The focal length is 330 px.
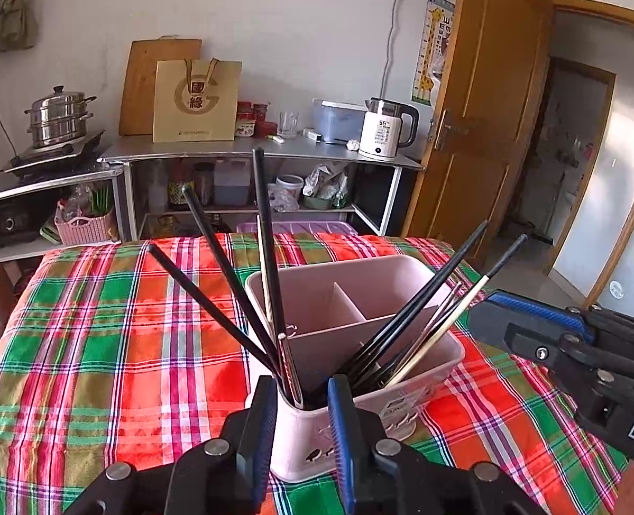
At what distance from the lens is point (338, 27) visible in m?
1.26

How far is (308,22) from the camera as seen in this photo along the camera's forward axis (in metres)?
1.21

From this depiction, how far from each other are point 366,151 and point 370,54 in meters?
0.64

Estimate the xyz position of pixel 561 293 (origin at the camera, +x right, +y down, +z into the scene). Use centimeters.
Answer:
(211.2, 22.4, 221.4)

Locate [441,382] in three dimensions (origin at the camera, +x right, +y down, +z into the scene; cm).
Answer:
(9.9, 9.5, 22.9)

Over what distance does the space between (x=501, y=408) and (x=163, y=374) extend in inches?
14.58

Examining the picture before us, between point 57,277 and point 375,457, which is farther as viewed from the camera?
point 57,277

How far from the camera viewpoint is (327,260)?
0.51m

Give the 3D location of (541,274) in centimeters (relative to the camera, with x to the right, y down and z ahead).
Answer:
(203.3, 7.9, 244.0)

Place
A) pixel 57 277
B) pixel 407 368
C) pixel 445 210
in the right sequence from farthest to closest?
pixel 445 210 > pixel 57 277 > pixel 407 368

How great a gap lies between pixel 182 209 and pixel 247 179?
0.32m

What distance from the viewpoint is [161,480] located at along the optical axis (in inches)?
2.29

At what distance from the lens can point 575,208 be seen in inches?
83.39

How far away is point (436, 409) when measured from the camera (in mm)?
295

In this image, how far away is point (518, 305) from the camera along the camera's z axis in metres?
0.13

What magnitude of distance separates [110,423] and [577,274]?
10.211 ft

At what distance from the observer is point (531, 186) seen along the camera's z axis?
2.94 metres

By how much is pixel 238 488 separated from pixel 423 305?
16.6cm

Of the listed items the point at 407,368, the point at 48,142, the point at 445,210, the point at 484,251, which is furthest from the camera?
the point at 484,251

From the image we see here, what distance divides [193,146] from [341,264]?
0.98m

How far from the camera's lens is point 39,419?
7.54 inches

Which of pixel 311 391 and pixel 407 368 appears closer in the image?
pixel 407 368

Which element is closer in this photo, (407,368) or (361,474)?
(361,474)
